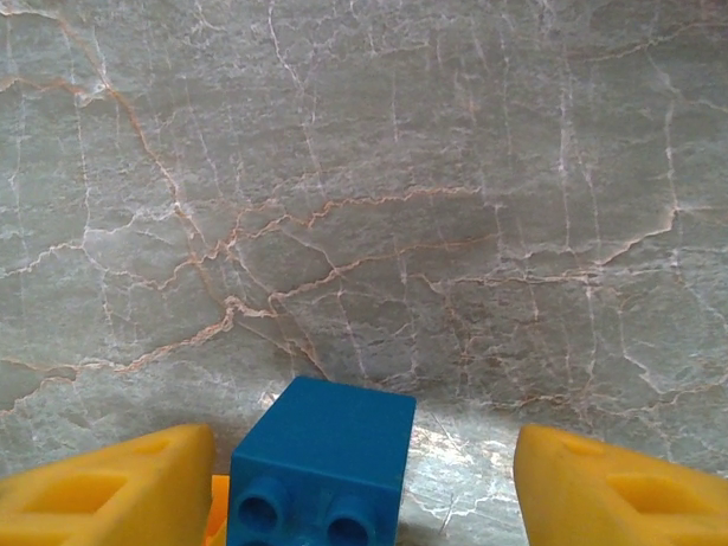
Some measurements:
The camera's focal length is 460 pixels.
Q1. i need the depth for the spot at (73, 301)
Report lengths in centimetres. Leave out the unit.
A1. 13.0

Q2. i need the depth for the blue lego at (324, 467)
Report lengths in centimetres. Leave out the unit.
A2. 8.2

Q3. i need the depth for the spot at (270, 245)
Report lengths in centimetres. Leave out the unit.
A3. 11.7

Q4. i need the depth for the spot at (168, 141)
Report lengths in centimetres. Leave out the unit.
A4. 11.7

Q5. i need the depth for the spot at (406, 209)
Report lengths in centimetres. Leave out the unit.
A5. 10.9

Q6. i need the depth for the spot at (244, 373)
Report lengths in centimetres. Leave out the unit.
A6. 12.3

